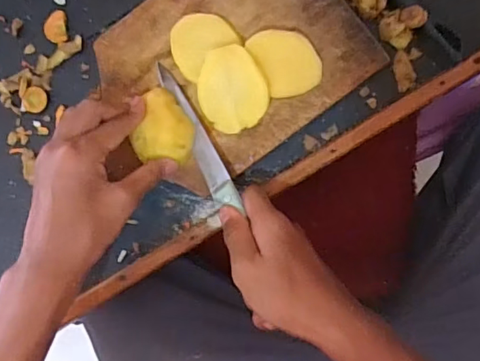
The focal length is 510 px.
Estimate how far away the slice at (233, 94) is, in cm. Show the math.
Edge pixels: (233, 44), (233, 134)
Real span ≈ 7.2 cm
Apparent span = 134 − 44 = 90 px
Distance from the camera = focal length × real span / apparent span = 510 × 7.2 / 90 = 40.8 cm
